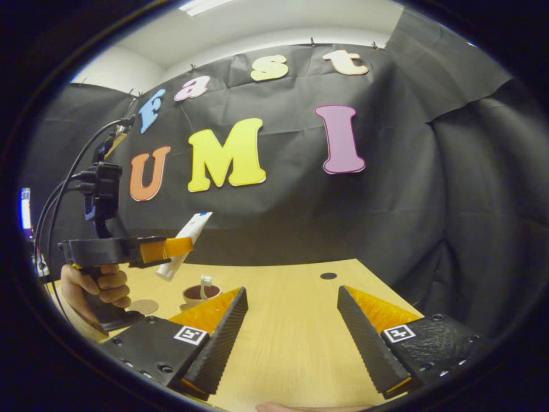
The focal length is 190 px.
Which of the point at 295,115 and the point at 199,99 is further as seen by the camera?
the point at 199,99

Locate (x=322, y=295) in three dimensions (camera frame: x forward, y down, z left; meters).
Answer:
(0.403, 0.256, -0.115)

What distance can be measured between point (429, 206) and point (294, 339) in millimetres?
682

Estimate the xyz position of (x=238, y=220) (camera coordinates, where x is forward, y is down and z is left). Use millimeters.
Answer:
(697, 63, 140)

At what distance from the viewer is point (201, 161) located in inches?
29.36

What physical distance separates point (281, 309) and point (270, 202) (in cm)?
42.2

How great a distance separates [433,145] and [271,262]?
86.8 cm

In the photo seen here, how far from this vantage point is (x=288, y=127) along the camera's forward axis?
2.182 ft

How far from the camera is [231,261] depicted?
71.9cm

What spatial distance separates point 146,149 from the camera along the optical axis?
812mm

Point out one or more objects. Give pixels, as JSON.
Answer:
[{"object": "cup", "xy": [201, 294]}]

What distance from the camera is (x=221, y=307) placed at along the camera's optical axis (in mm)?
106

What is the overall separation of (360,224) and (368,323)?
615 millimetres

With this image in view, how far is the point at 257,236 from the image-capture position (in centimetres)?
69.5

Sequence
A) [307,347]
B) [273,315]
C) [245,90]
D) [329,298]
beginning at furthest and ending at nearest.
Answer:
1. [245,90]
2. [329,298]
3. [273,315]
4. [307,347]

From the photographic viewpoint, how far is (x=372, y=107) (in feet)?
1.87

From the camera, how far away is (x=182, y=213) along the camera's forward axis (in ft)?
2.42

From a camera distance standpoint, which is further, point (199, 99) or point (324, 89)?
point (199, 99)
